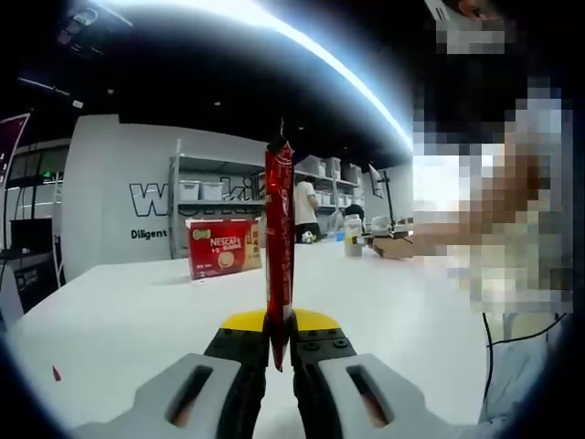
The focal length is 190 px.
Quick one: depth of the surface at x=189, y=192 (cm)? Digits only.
205
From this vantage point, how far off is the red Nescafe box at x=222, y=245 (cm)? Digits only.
57
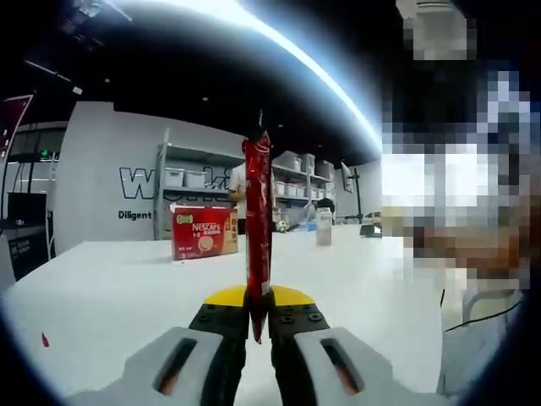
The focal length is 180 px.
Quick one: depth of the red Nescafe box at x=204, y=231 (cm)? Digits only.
57
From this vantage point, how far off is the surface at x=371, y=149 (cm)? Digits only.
441
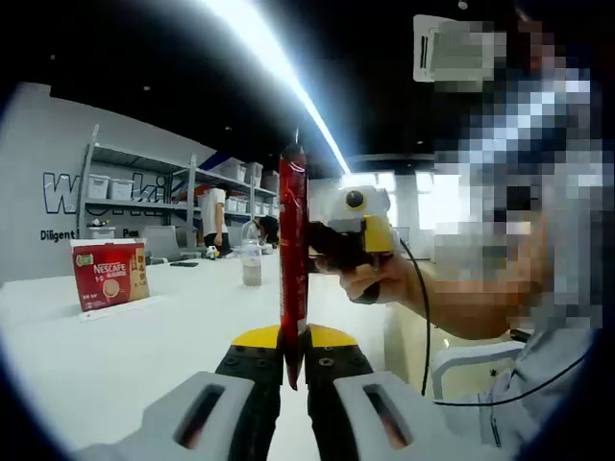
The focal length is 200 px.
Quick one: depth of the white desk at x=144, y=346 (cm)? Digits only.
24
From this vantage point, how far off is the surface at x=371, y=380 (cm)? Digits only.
5
